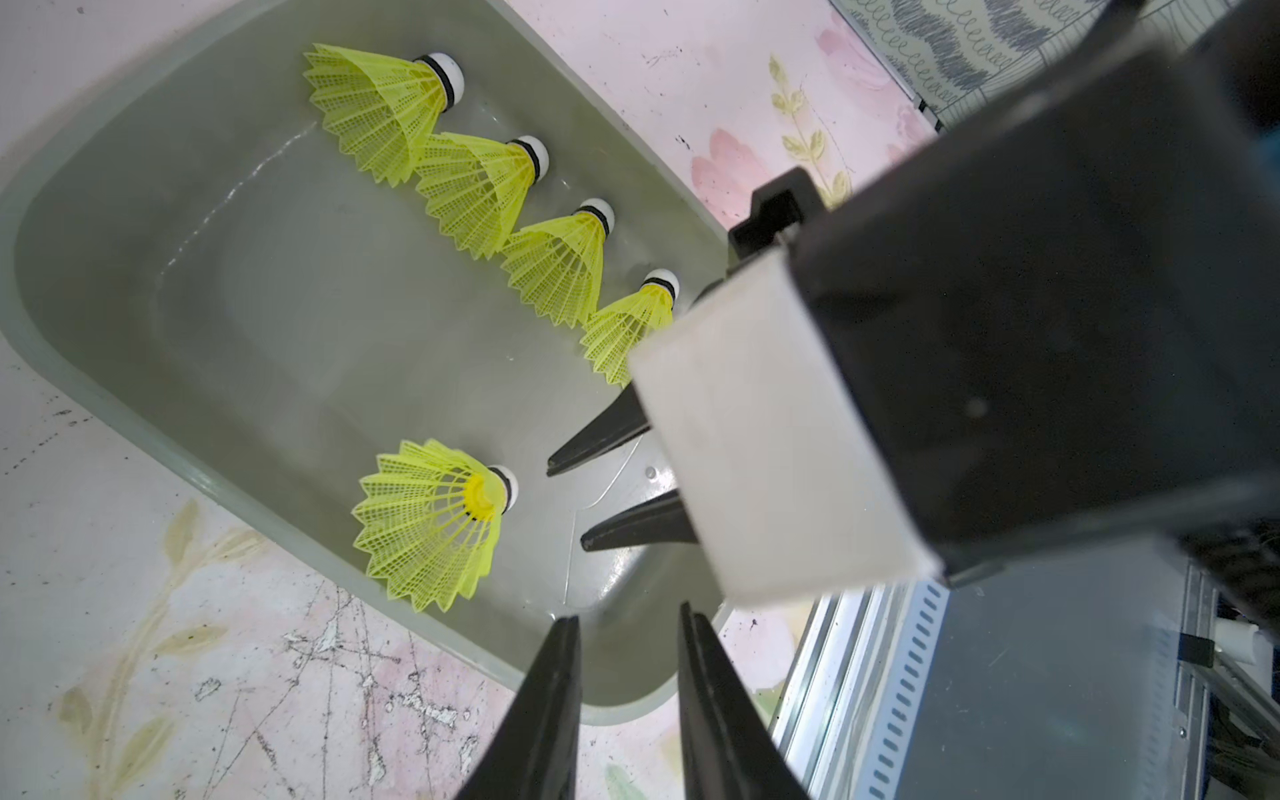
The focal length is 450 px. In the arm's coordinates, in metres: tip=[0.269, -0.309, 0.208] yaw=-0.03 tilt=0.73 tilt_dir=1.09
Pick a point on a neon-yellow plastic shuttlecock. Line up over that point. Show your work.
Neon-yellow plastic shuttlecock: at (362, 93)
Going straight down, the gripper lands at: (515, 535)
Error right in the picture ~ -0.094 m
Error up in the picture ~ 0.222 m
Picture right, in the arm's axes = (cos(yaw), sin(yaw)) = (cos(-0.03), sin(-0.03)) = (1.000, -0.030)
Picture up, in the arm's axes = (-sin(yaw), cos(yaw)) = (0.030, 1.000)
Move = error right * picture right + error up * picture up = -0.094 * (1.000, -0.030) + 0.222 * (0.030, 1.000) = (-0.087, 0.225) m
New position = tip + move = (0.269, -0.309) + (-0.087, 0.225) = (0.182, -0.084) m
Distance to move = sqrt((-0.087)**2 + 0.225**2) = 0.241 m
Lined up before moving (within 0.02 m)? 0.241 >= 0.02, so no
